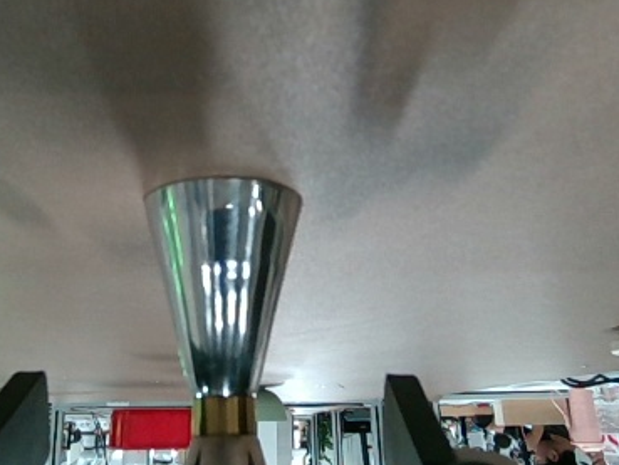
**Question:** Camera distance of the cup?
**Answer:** 6.0 in

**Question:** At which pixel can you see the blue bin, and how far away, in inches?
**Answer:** not found

